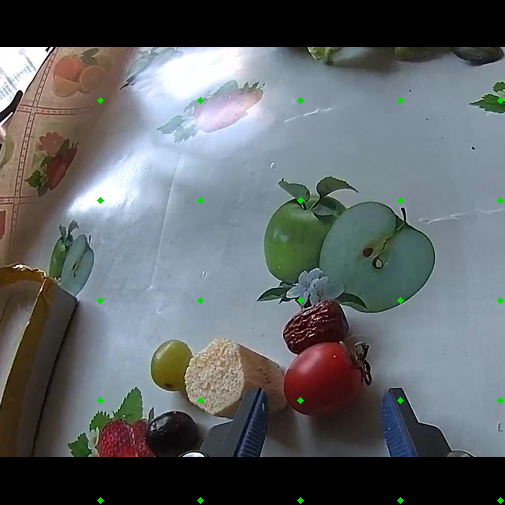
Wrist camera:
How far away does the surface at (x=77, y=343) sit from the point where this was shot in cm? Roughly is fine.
Looks like 23 cm.
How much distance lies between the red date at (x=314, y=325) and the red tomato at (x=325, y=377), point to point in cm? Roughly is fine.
I get 3 cm.
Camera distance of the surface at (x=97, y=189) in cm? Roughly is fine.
Looks like 31 cm.
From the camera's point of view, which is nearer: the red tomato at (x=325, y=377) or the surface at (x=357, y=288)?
the red tomato at (x=325, y=377)
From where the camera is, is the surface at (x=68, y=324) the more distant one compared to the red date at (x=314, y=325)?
yes
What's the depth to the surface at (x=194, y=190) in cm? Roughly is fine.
I'd estimate 24 cm.
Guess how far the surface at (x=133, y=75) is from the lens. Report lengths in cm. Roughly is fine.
I'd estimate 39 cm.
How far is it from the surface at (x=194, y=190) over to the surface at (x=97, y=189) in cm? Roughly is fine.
That's roughly 14 cm.
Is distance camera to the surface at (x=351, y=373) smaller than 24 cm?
yes
